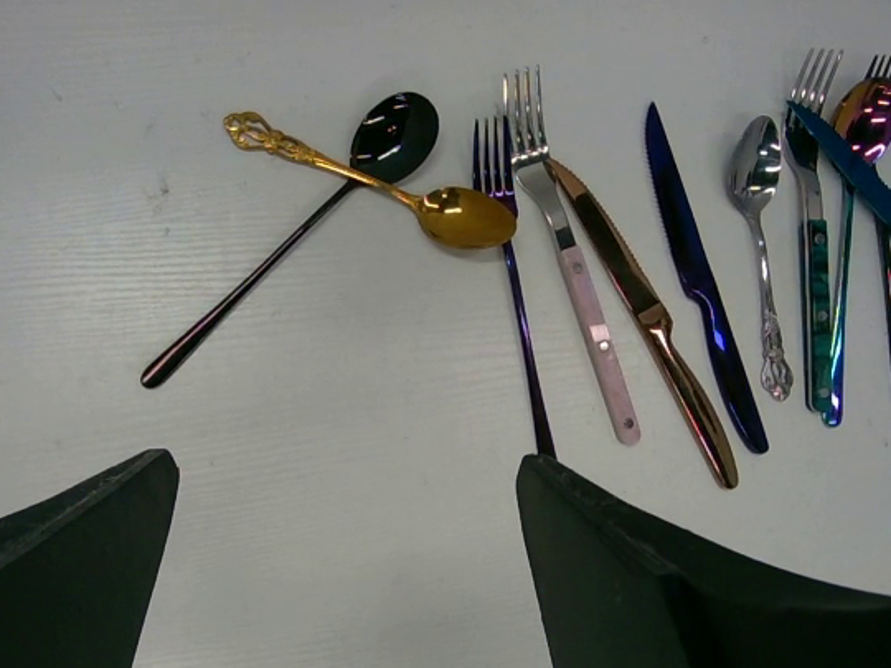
- If the copper knife located at (x=652, y=320) and the black spoon located at (x=396, y=136) swapped places, would the copper knife located at (x=652, y=320) end up farther left in the picture?
- Yes
- From the camera's view, does putting your hand on the right side of the gold spoon located at (x=466, y=218) and pushing move the gold spoon located at (x=466, y=218) toward the copper knife located at (x=652, y=320)?
- No
- From the camera's view, does putting your hand on the right side of the blue knife located at (x=682, y=233) and pushing move the blue knife located at (x=682, y=233) toward the dark fork located at (x=492, y=167)?
- Yes
